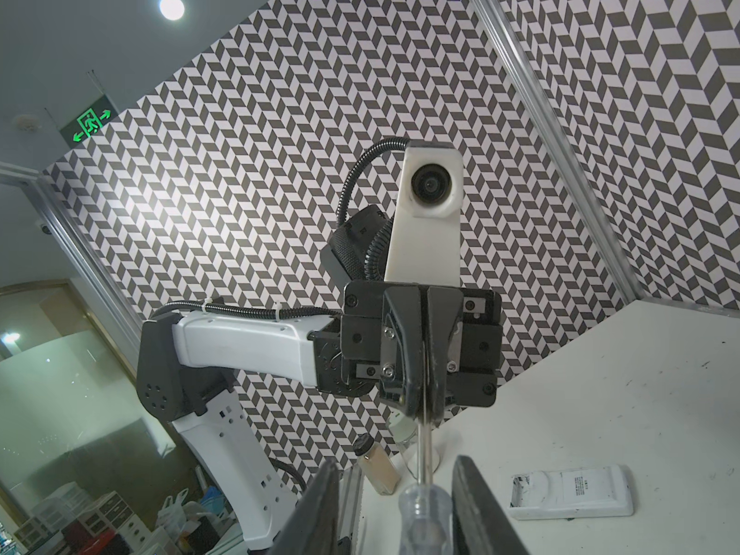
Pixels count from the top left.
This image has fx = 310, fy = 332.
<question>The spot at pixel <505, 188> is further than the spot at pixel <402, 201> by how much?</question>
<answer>About 50.4 cm</answer>
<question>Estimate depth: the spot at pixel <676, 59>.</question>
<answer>About 37.7 cm</answer>
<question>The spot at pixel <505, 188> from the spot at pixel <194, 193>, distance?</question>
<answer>About 70.4 cm</answer>
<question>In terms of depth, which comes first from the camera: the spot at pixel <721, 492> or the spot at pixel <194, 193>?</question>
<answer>The spot at pixel <721, 492></answer>
